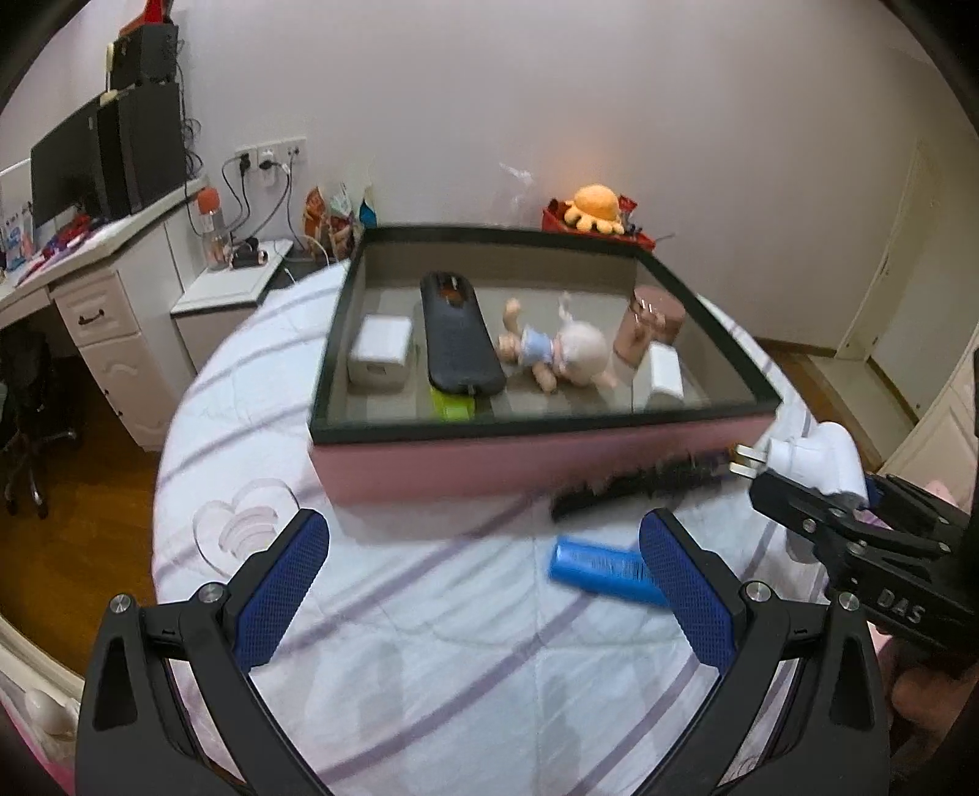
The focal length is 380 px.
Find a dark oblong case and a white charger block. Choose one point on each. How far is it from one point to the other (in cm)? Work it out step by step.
Dark oblong case: at (462, 334), depth ≈ 24.3 cm
White charger block: at (380, 349), depth ≈ 23.3 cm
Offset across the image ≈ 5.3 cm
Depth offset = 24.3 − 23.3 = 1.0 cm
Straight-line distance = √(offset across the image² + depth offset²) = √(5.3² + 1.0²) = 5.4 cm
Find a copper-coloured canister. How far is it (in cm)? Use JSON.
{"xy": [652, 322], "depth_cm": 25.4}
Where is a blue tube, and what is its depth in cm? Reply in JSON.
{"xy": [603, 573], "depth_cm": 15.9}
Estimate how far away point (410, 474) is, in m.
0.172
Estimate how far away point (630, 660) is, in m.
0.135
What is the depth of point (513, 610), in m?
0.153
